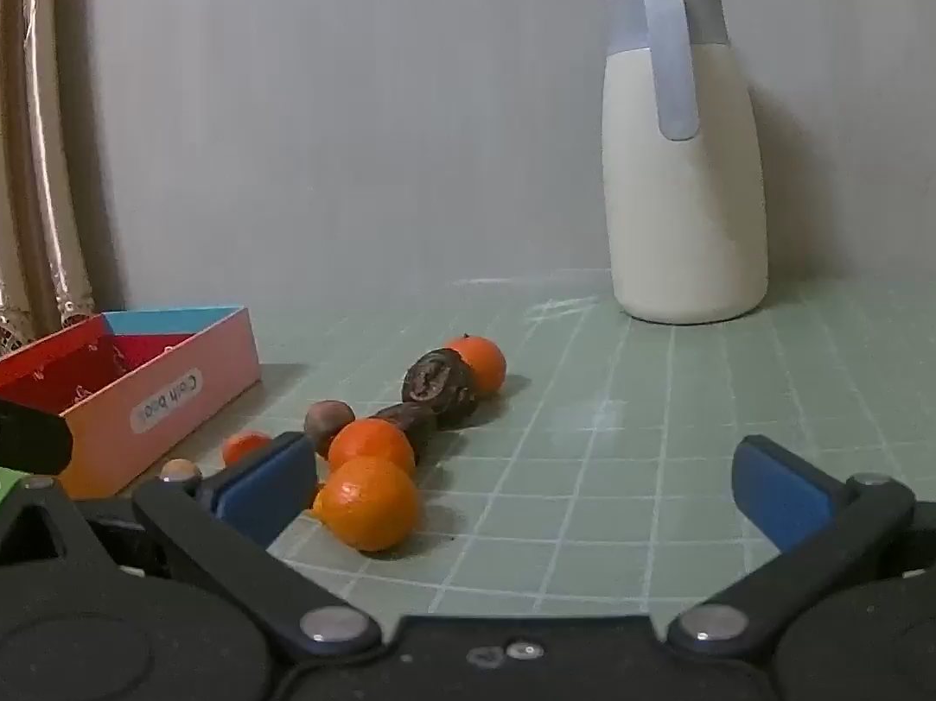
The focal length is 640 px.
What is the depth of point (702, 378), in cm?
37.2
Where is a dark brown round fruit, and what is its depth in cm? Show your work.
Position in the image: (438, 381)
Opposite edges: (412, 366), (475, 404)
Size in the image = sqrt((475 - 412)^2 + (404 - 366)^2) = 74 px
Physical size: about 4.1 cm
Distance = focal length * physical size / size in the image = 640 * 4.1 / 74 = 35.5 cm
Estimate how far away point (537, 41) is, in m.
0.57
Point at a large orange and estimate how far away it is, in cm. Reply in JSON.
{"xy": [366, 502], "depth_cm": 22.7}
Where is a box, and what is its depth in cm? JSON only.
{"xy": [131, 381], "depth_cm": 32.1}
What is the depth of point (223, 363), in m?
0.42
